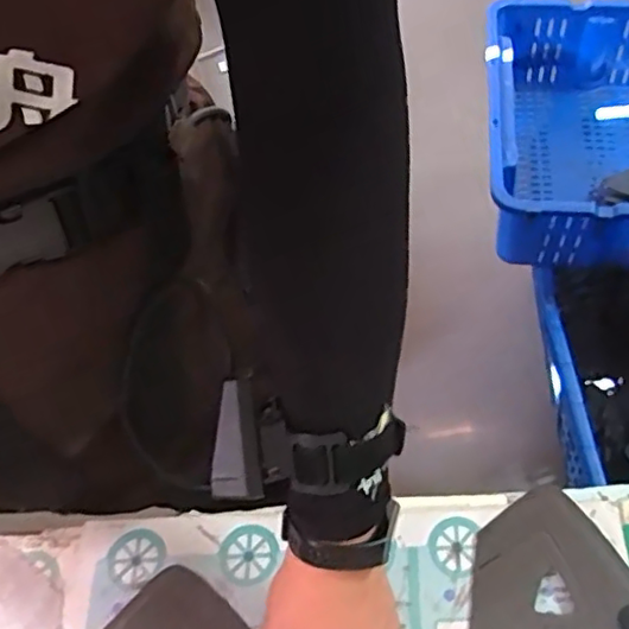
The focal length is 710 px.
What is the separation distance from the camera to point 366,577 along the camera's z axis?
1.352ft

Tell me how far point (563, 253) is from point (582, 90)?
35.8cm

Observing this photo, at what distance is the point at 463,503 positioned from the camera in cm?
52.1

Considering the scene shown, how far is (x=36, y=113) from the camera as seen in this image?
0.966 ft

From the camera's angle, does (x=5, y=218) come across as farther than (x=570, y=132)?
No

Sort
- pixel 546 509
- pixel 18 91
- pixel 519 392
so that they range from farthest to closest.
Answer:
pixel 519 392 > pixel 546 509 > pixel 18 91

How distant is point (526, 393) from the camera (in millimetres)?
1245

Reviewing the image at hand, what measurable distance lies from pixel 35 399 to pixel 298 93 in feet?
0.762

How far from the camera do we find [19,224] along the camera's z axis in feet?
1.150

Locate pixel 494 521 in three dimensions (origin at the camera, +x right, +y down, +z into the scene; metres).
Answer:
(0.131, 0.149, 0.504)

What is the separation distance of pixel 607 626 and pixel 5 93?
0.466 metres

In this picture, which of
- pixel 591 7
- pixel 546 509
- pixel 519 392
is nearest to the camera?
pixel 546 509

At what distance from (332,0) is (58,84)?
0.410 ft

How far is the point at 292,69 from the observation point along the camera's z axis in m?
0.341

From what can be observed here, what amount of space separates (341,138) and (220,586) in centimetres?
33.2

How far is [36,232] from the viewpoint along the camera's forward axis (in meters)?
0.356

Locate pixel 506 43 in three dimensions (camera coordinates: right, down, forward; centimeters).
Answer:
(29.9, -42.2, 105.4)

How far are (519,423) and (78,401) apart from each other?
36.69 inches

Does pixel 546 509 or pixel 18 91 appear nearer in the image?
pixel 18 91

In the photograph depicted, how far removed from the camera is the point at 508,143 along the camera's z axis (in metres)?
0.949

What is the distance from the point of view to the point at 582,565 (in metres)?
0.478

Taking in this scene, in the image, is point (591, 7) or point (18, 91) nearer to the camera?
point (18, 91)

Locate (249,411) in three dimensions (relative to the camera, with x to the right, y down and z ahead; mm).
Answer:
(-34, 53, 400)
